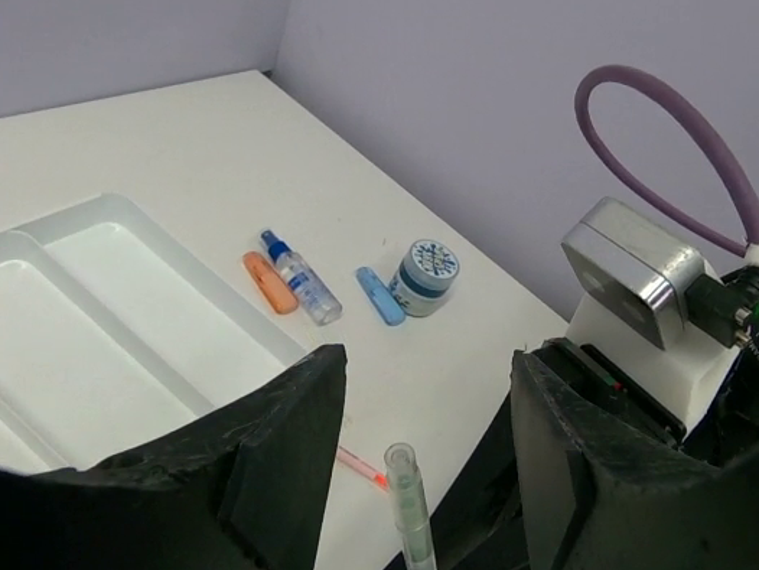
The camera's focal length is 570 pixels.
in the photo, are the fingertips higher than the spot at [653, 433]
Yes
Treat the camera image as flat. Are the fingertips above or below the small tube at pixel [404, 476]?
Above
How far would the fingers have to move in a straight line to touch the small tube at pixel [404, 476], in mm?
Around 31 millimetres
